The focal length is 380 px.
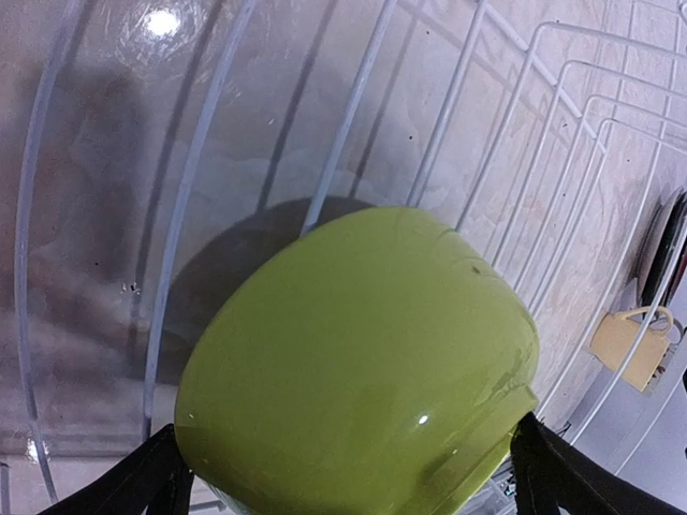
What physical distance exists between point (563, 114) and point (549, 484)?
0.19 meters

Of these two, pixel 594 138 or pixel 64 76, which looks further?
pixel 594 138

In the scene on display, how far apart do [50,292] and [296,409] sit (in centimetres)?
7.3

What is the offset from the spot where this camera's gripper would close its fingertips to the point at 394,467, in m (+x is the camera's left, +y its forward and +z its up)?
(-0.009, -0.025, 0.008)

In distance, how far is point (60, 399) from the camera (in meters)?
0.09

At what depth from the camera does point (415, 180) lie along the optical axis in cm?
13.5

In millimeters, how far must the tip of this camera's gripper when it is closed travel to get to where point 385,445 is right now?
30

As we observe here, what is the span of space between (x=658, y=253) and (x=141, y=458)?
582 millimetres

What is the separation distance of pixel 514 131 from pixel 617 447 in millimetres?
834

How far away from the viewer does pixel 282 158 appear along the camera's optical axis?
10.4cm

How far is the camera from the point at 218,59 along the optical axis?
0.08m

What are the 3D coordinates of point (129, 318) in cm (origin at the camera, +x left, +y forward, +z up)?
(6.2, 9.6, -1.7)

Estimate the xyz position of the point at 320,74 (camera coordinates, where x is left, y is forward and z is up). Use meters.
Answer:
(0.007, 0.099, 0.052)

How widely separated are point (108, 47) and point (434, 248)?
0.303 feet

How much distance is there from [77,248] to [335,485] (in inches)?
3.28

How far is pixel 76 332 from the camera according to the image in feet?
0.29

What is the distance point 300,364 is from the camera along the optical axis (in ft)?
0.23

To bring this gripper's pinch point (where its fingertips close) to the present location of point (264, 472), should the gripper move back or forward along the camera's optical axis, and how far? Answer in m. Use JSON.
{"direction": "back", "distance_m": 0.025}

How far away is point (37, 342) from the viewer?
81mm

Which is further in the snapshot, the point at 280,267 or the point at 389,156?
the point at 389,156

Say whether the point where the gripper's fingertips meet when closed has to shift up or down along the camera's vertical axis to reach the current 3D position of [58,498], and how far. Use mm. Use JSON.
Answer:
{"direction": "down", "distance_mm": 46}

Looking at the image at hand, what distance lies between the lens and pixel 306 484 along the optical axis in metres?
0.07

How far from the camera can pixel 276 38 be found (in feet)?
0.29

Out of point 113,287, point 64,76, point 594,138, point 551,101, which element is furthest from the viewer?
point 594,138

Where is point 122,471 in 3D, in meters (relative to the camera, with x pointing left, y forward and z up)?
(0.050, 0.066, -0.048)

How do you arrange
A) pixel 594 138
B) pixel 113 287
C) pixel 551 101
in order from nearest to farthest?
pixel 113 287 → pixel 551 101 → pixel 594 138

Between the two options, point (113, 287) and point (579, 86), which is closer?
point (113, 287)
